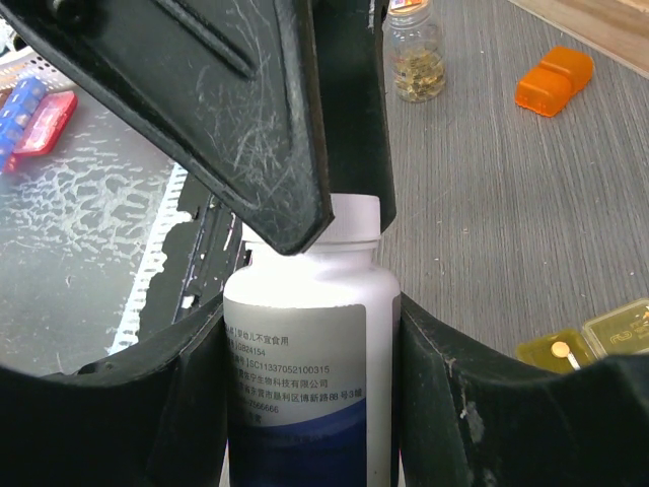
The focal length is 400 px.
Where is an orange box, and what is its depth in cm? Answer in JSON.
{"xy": [544, 91], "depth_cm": 33.5}
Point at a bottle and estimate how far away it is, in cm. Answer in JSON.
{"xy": [311, 317], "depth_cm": 9.1}
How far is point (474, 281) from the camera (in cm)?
30.5
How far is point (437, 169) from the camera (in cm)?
36.0
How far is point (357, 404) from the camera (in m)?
0.10
